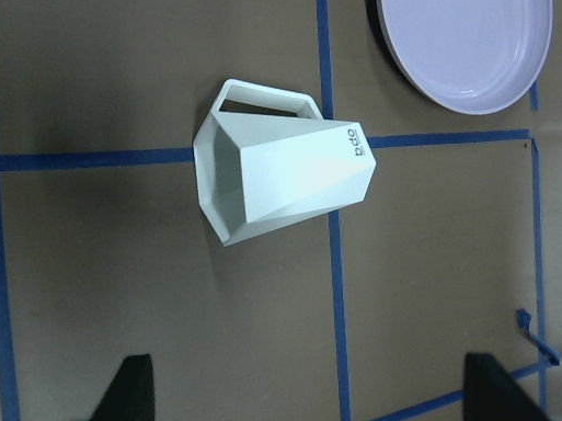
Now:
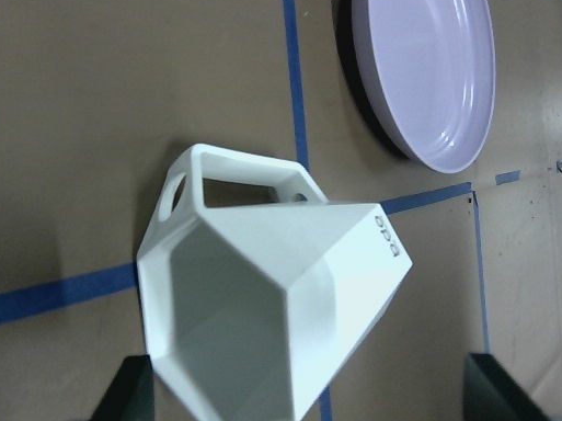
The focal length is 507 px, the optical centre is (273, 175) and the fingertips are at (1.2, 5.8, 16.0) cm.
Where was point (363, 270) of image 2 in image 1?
[317, 156]
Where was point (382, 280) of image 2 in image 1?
[338, 167]
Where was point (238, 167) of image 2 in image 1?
[262, 96]
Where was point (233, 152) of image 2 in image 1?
[257, 86]
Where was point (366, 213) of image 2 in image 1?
[339, 126]
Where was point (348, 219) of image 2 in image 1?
[320, 127]
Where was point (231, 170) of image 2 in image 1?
[258, 98]
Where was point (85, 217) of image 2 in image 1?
[164, 118]
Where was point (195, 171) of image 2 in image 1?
[222, 94]
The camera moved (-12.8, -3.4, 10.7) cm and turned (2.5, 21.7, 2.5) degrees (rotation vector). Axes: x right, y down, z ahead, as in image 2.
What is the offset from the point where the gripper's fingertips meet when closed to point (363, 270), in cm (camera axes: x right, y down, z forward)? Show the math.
Same point in image 1: (317, 156)
Lens distortion: small
Without the rotation = (317, 156) rotated by (-2.5, -21.7, -2.5) degrees = (120, 180)
Shift in x = 120 - 363 = -243 px
Pixels from centre = 120 - 273 = -153 px
Depth = (focal length * move right - pixels from centre * move ahead) / shift = (507 * (-12.8) - (-153) * 10.7) / (-243) = (-6489.6 - (-1637.1)) / (-243) = -4852.5 / (-243) = 20.0 cm
Right of the camera = (x - centre x) * depth / focal length = (363 - 273) * 20.0 / 507 = 3.6 cm
Down from the camera = (y - centre y) * depth / focal length = (270 - 175) * 20.0 / 507 = 3.7 cm
Offset = (right, down, depth) - fingertips = (3.6, 3.7, 20.0) - (1.2, 5.8, 16.0) = (2.4, -2.1, 4.0) cm
Would the fingertips close on that exact spot? no
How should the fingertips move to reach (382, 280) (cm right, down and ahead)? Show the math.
Same point in image 1: (338, 167)
Lens distortion: small
Without the rotation = (338, 167) rotated by (-2.5, -21.7, -2.5) degrees = (143, 191)
Shift in x = 143 - 382 = -239 px
Pixels from centre = 143 - 273 = -130 px
Depth = (focal length * move right - pixels from centre * move ahead) / shift = (507 * (-12.8) - (-130) * 10.7) / (-239) = (-6489.6 - (-1391)) / (-239) = -5098.6 / (-239) = 21.3 cm
Right of the camera = (x - centre x) * depth / focal length = (382 - 273) * 21.3 / 507 = 4.6 cm
Down from the camera = (y - centre y) * depth / focal length = (280 - 175) * 21.3 / 507 = 4.4 cm
Offset = (right, down, depth) - fingertips = (4.6, 4.4, 21.3) - (1.2, 5.8, 16.0) = (3.4, -1.4, 5.3) cm
Would the fingertips close on that exact spot? no
